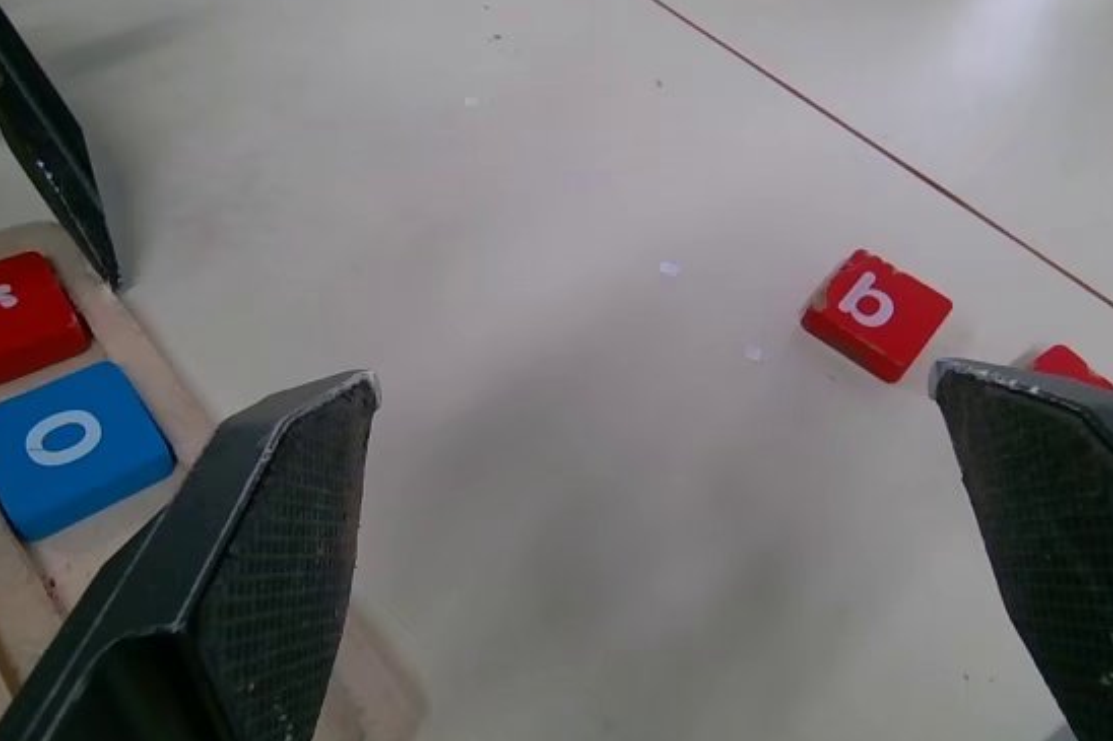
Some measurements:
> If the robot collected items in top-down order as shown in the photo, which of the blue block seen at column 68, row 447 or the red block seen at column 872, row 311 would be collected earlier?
the red block
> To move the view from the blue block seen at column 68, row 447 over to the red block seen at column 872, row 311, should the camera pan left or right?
right
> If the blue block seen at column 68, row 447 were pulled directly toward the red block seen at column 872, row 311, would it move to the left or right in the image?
right
